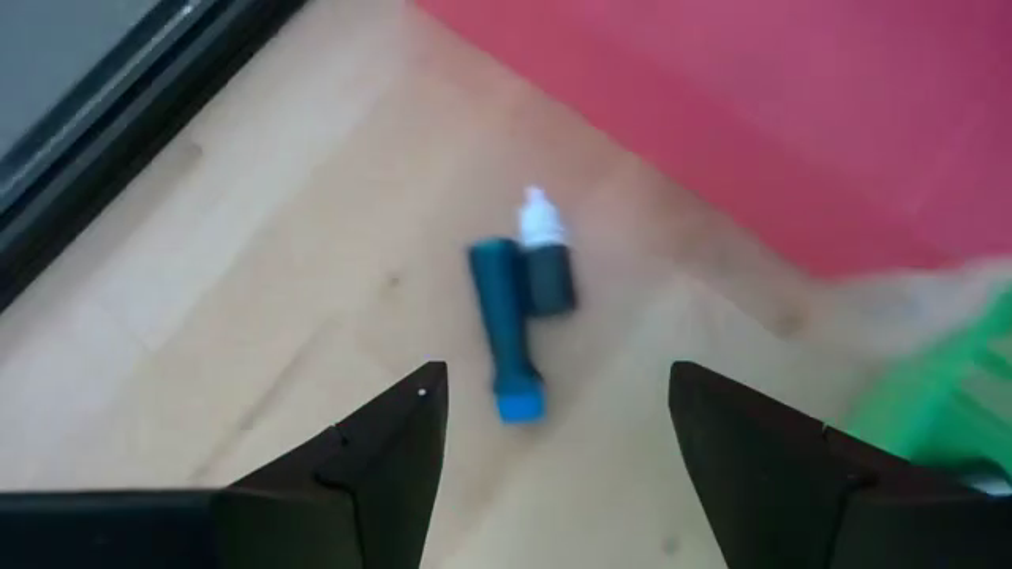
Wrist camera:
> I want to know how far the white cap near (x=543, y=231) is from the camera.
~18.9 centimeters
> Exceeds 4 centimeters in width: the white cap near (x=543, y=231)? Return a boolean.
false
